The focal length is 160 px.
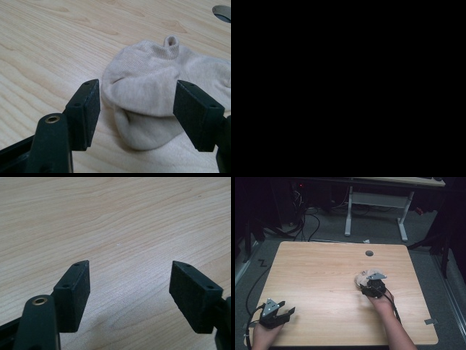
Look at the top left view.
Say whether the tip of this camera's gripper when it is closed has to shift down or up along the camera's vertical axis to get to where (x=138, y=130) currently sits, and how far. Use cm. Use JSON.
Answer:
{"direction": "down", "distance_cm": 3.2}

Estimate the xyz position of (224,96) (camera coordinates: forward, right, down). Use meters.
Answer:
(0.163, 0.119, 0.011)

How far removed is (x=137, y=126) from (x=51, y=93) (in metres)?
0.092

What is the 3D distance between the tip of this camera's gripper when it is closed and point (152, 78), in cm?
3.3

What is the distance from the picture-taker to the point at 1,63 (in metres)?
0.179

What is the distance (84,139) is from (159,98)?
7.9 cm

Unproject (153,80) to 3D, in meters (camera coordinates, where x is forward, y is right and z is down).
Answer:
(0.136, 0.033, -0.005)

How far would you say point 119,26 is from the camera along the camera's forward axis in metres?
0.220

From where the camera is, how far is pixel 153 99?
13.2 cm

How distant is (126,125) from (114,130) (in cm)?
1.7

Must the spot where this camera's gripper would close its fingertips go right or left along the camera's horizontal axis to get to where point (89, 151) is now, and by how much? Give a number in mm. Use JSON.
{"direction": "left", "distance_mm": 38}

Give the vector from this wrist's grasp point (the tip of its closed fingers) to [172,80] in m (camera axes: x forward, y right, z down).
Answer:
(0.022, 0.034, -0.012)

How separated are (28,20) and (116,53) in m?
0.130

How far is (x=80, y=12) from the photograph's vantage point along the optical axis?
233 mm

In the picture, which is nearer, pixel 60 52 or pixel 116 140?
pixel 116 140

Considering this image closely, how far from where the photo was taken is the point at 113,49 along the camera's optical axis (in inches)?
7.78

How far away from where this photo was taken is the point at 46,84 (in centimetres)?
16.8

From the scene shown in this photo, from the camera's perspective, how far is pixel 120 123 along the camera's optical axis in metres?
0.132

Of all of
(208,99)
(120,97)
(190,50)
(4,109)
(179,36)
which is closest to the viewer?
(208,99)

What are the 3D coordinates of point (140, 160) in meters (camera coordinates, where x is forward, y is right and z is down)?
(0.132, 0.021, 0.063)

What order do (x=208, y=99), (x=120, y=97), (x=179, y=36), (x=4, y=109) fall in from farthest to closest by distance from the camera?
(x=179, y=36)
(x=4, y=109)
(x=120, y=97)
(x=208, y=99)

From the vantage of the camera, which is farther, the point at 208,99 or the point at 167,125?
the point at 167,125

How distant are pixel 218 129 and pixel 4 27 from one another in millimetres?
252

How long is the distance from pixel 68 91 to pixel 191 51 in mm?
147

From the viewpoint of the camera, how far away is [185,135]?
0.474ft

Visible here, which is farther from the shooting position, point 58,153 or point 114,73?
point 114,73

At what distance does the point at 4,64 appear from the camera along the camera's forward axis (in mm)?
178
